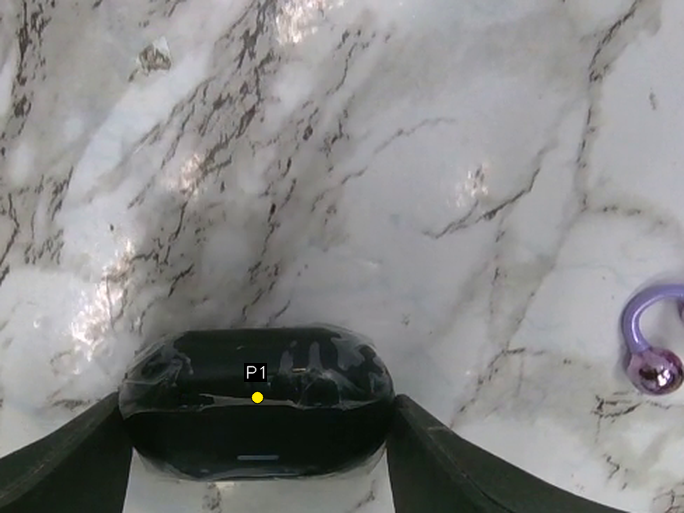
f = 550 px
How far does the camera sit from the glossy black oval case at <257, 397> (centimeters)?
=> 12.3 cm
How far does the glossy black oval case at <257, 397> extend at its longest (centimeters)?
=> 6.4 cm
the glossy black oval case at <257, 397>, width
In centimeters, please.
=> 3.6 cm
